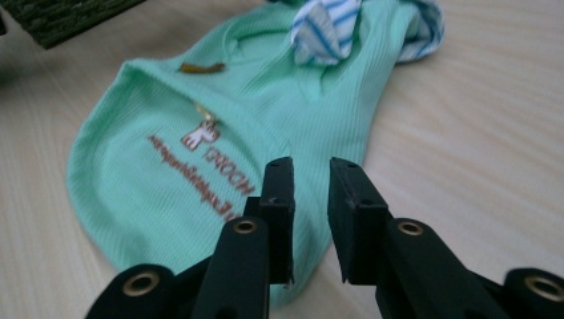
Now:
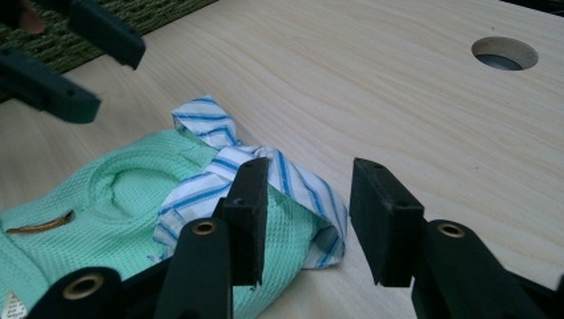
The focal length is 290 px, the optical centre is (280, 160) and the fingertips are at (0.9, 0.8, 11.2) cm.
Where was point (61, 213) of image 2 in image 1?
[214, 62]
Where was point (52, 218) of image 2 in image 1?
[209, 64]
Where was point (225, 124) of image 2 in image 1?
out of view
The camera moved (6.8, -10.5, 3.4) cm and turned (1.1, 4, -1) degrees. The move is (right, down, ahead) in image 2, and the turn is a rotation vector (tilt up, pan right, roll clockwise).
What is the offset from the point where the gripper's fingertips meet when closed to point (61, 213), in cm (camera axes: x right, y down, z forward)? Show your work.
In image 1: (214, 62)
Lens distortion: small
Without the rotation = (214, 62) rotated by (-1.1, -4, 1) degrees = (195, 65)
Shift in y = 65 - 213 = -148 px
Pixels from centre = 65 - 160 = -95 px
Depth = (focal length * move down - pixels from centre * move ahead) / shift = (290 * (-10.5) - (-95) * 3.4) / (-148) = (-3045 - (-323)) / (-148) = -2722 / (-148) = 18.4 cm
Right of the camera: about -14.1 cm
Down from the camera: about 3.4 cm
Offset = (right, down, depth) - fingertips = (-14.1, 3.4, 18.4) - (0.9, 0.8, 11.2) = (-15.0, 2.6, 7.2) cm
If I closed now, would that point be between the fingertips? no
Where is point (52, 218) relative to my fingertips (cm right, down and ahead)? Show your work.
In image 1: (209, 64)
Lens distortion: small
Without the rotation = (209, 64) rotated by (-1.1, -4, 1) degrees = (189, 67)
Shift in y = 67 - 218 = -151 px
Pixels from centre = 67 - 160 = -93 px
Depth = (focal length * move down - pixels from centre * move ahead) / shift = (290 * (-10.5) - (-93) * 3.4) / (-151) = (-3045 - (-316.2)) / (-151) = -2728.8 / (-151) = 18.1 cm
Right of the camera: about -14.5 cm
Down from the camera: about 3.7 cm
Offset = (right, down, depth) - fingertips = (-14.5, 3.7, 18.1) - (0.9, 0.8, 11.2) = (-15.4, 2.9, 6.9) cm
If I closed now, would that point be between the fingertips? no
